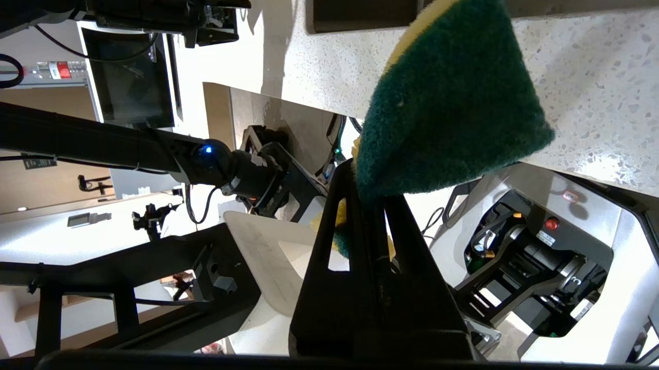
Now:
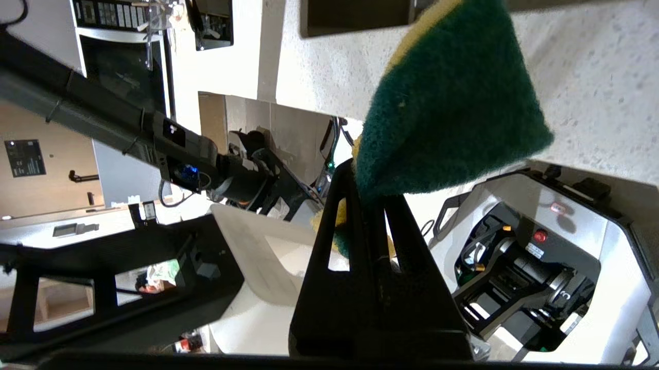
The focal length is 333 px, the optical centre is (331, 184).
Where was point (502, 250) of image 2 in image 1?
[513, 237]
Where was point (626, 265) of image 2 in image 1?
[640, 253]
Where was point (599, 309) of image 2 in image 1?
[611, 297]
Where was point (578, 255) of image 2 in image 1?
[590, 242]
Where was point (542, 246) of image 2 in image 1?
[554, 233]
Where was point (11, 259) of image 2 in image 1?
[34, 278]
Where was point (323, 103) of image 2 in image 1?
[332, 101]
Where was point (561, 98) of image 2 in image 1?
[583, 110]
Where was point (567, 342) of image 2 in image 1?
[577, 328]
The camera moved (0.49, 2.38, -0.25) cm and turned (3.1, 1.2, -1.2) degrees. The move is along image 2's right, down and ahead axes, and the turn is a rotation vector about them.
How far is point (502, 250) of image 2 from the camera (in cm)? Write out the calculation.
In image 1: (513, 237)
Lens distortion: small
Without the rotation = (513, 237) rotated by (-3.1, -1.2, 1.2) degrees = (505, 259)
Disparity in y = 259 - 250 = 9 px, too small to triangulate
Depth by eye ≈ 94.2 cm
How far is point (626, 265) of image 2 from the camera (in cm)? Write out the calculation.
In image 1: (640, 253)
Lens distortion: small
Without the rotation = (640, 253) rotated by (-3.1, -1.2, 1.2) degrees = (630, 277)
Disparity in y = 277 - 265 = 12 px
Pixels from centre = 277 - 184 = 93 px
Depth = (focal length * move down - pixels from centre * move ahead) / disparity = (333 * 2.38 - 93 * (-0.25)) / 12 = (792.54 - (-23.25)) / 12 = 815.79 / 12 = 68.0 cm
